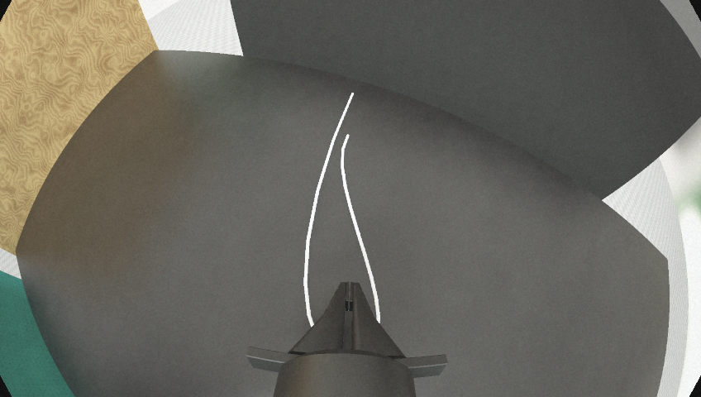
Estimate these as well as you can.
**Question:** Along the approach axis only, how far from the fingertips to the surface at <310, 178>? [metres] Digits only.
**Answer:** 0.123

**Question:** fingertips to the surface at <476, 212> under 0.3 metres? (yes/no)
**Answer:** Yes

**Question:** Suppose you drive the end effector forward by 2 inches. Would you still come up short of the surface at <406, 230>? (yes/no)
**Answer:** Yes

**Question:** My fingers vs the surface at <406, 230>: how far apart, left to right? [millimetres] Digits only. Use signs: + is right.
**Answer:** 52

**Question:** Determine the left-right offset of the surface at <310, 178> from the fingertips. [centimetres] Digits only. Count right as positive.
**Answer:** -4.4

